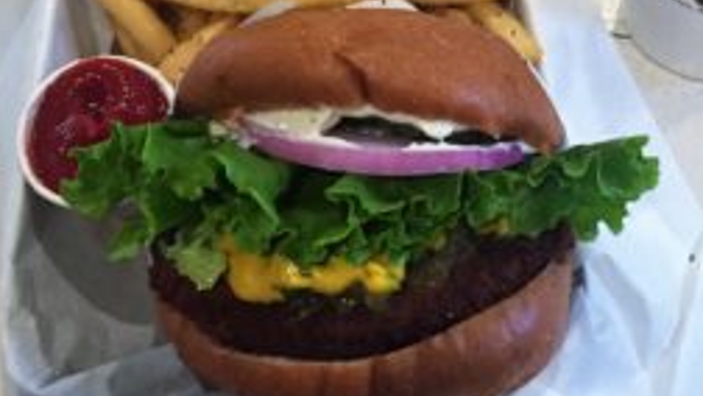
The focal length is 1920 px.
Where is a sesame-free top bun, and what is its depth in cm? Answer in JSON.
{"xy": [372, 71], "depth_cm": 46.9}
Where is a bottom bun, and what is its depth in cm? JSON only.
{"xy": [397, 372], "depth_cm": 46.0}
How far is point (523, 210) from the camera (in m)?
0.47
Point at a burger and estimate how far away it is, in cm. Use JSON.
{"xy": [361, 216], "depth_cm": 45.7}
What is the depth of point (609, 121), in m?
0.54
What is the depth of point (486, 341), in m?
0.46
